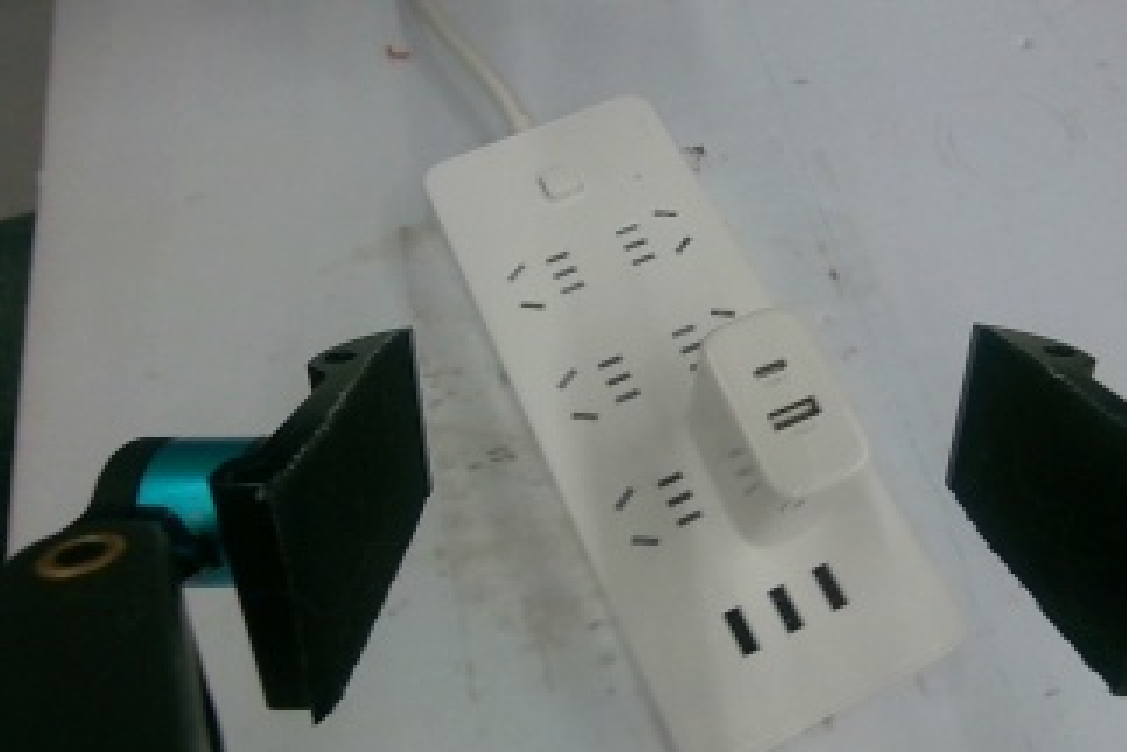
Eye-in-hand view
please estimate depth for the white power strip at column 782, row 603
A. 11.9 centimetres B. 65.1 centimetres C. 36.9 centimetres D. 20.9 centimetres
D
